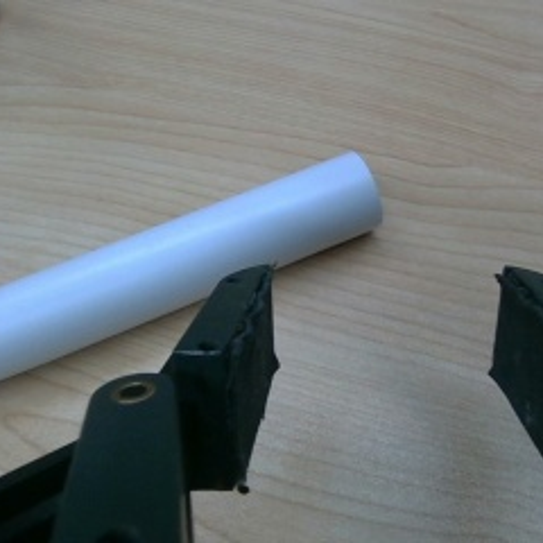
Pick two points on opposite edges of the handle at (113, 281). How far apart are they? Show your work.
True size ≈ 2.5 cm
Edges: (100, 247), (131, 327)
Apparent size = √((131 − 100)² + (327 − 247)²) = 86 px
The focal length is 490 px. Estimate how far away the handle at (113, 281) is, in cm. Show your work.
Depth = focal length × true size / apparent size = 490 × 2.5 / 86 = 14.2 cm
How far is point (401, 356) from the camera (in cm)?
14.1
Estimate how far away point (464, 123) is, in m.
0.191
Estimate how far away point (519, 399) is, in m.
0.089
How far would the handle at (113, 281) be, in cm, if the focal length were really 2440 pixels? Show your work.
Depth = focal length × true size / apparent size = 2440 × 2.5 / 86 = 70.9 cm
